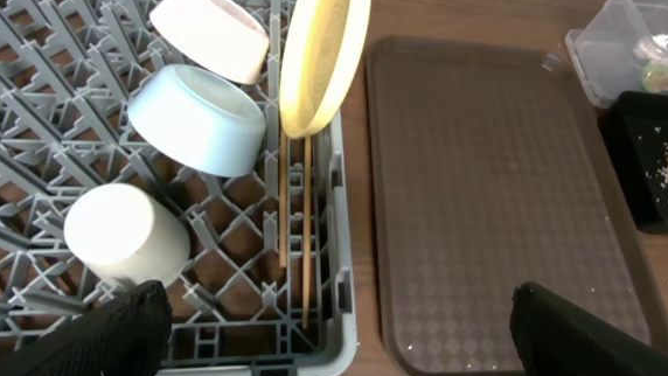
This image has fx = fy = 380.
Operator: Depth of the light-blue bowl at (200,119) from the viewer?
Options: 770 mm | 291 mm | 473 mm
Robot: 291 mm
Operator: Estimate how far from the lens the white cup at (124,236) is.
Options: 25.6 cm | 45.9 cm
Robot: 25.6 cm
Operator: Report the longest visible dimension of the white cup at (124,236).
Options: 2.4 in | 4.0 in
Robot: 4.0 in
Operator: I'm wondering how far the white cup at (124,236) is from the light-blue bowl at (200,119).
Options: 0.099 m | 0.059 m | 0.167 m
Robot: 0.099 m
